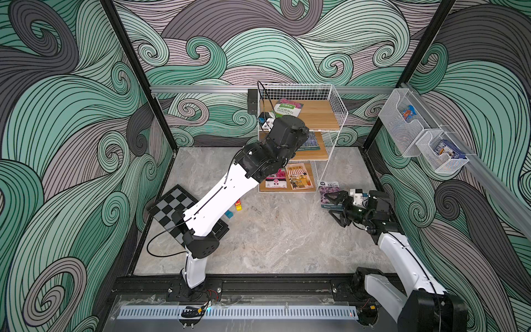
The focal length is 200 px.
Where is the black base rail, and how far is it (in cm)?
(223, 288), 75.6 cm
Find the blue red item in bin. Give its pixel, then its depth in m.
(409, 113), 0.844 m
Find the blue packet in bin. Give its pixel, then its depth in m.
(444, 147), 0.681 m
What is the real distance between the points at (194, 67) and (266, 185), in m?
0.656
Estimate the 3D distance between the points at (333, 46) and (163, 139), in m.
0.991
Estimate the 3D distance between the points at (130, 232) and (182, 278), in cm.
38.8
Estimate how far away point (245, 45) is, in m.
0.845
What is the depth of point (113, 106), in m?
0.767
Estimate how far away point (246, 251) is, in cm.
84.3
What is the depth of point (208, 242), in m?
0.471
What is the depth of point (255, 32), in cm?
81.5
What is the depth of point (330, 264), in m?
0.813
